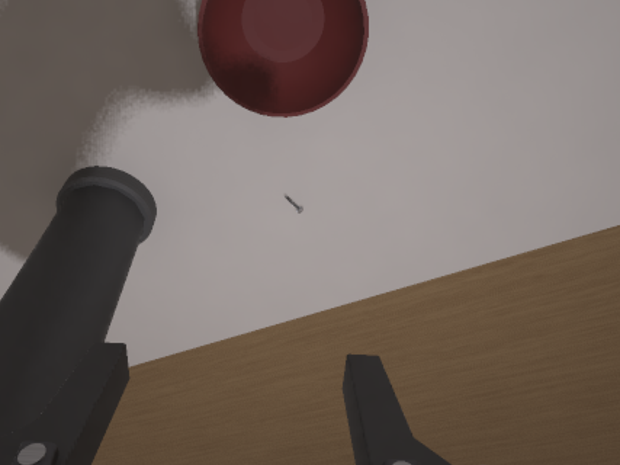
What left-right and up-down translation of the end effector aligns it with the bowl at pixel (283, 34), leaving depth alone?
right: 0.013 m / up: 0.082 m
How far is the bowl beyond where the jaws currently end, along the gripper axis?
around 0.254 m
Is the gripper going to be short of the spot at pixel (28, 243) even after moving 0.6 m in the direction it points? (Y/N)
N
